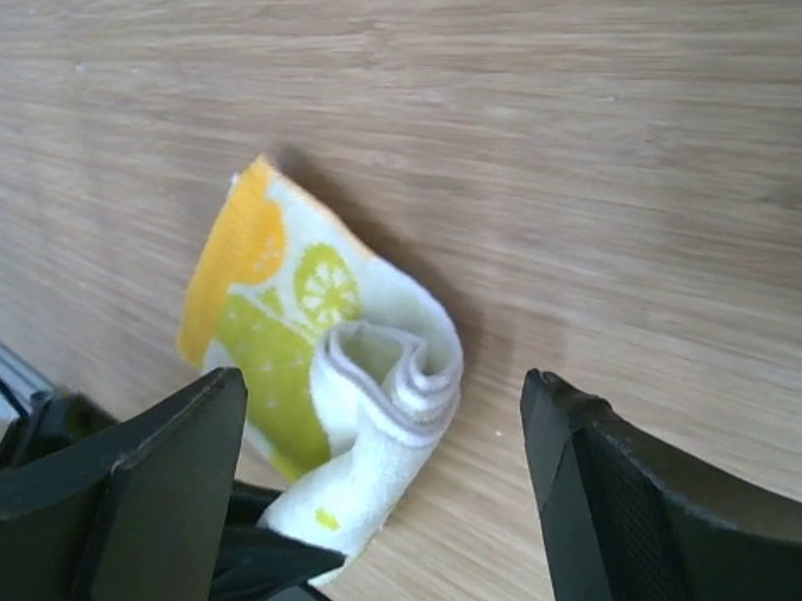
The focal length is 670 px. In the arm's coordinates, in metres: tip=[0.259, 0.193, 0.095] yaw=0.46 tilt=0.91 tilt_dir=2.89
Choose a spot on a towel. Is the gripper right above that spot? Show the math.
Towel: at (347, 352)
Going straight down, the gripper lands at: (568, 299)
Gap right in the image ≈ -0.068 m
Gap up in the image ≈ -0.030 m
Image right, in the arm's axes = (cos(yaw), sin(yaw)) = (cos(0.46), sin(0.46)) = (0.896, 0.444)
Image up, in the arm's axes = (-sin(yaw), cos(yaw)) = (-0.444, 0.896)
Move = gap right * image right + gap up * image up = -0.068 * (0.896, 0.444) + (-0.030) * (-0.444, 0.896) = (-0.048, -0.057) m
New position = tip + move = (0.259, 0.193) + (-0.048, -0.057) = (0.211, 0.136) m
Length of the move = sqrt((-0.048)^2 + (-0.057)^2) = 0.075 m
Lined up (within 0.02 m)? 0.075 >= 0.02, so no
